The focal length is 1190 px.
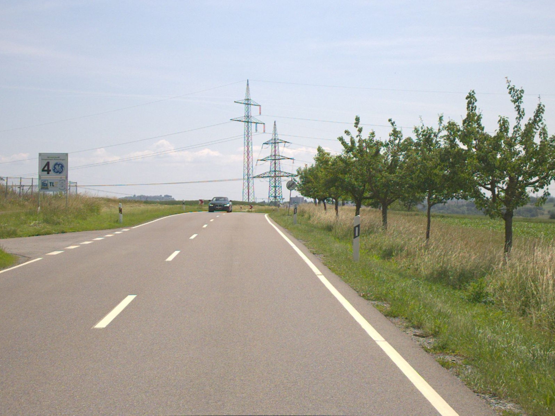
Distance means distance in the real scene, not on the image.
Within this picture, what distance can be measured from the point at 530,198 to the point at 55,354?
14387mm

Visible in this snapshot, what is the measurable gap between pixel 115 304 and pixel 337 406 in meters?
7.77

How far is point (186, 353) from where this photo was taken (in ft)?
36.7

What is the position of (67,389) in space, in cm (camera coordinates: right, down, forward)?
(-161, 139, 909)

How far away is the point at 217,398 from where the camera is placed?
8784 mm

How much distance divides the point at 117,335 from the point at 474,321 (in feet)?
13.9

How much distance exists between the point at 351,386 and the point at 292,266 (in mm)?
14675

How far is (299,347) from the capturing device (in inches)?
464

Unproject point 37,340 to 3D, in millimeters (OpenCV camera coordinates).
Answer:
(-2457, 1351, 12111)

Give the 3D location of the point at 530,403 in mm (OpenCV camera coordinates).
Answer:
(1880, 1445, 8883)

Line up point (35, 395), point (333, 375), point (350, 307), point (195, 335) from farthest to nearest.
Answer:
point (350, 307) > point (195, 335) > point (333, 375) > point (35, 395)

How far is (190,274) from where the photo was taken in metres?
21.4

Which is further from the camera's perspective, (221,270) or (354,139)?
(354,139)

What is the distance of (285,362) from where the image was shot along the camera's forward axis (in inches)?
423

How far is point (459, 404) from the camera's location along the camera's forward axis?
8781 mm

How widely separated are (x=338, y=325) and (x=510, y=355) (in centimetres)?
325

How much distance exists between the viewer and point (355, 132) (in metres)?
45.1

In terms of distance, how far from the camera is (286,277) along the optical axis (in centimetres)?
2091

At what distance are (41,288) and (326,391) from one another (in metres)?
10.4

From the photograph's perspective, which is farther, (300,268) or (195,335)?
(300,268)

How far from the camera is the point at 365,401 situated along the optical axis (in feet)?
28.7

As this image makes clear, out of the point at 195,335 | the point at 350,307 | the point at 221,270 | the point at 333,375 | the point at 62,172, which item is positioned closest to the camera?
the point at 333,375

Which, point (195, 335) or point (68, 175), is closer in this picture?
point (195, 335)
